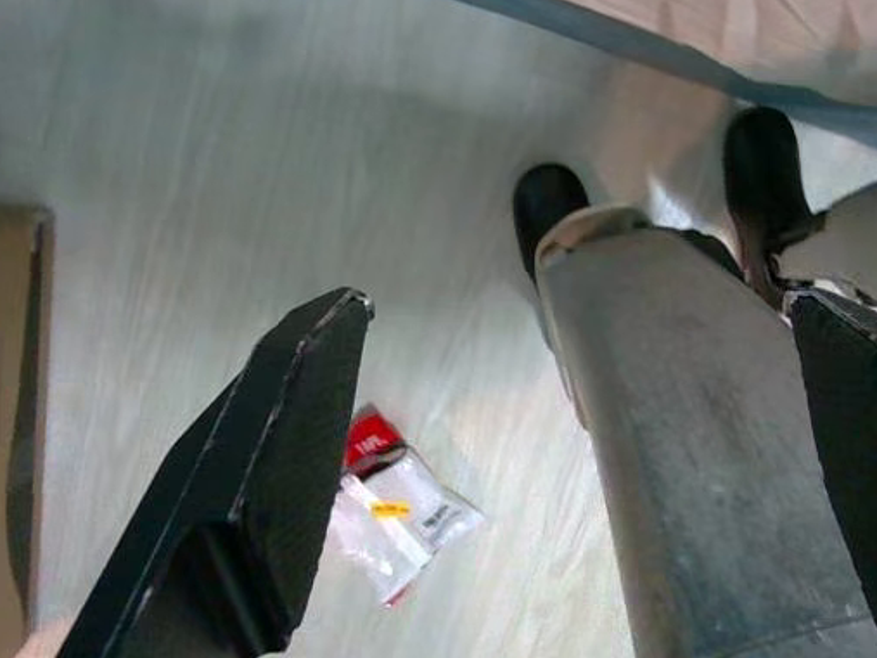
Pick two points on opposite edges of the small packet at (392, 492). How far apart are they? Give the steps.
Physical span ≈ 11.4 cm
Opposite edges: (339, 546), (422, 463)
Span in the image = √((422 - 339)² + (546 - 463)²) = 117 px
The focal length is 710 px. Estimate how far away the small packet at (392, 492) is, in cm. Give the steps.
Distance from the camera = focal length × physical span / span in the image = 710 × 11.4 / 117 = 69.2 cm
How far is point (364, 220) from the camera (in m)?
0.630
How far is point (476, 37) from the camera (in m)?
0.605
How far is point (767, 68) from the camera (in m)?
0.404
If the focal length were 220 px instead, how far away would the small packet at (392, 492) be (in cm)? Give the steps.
Distance from the camera = focal length × physical span / span in the image = 220 × 11.4 / 117 = 21.4 cm
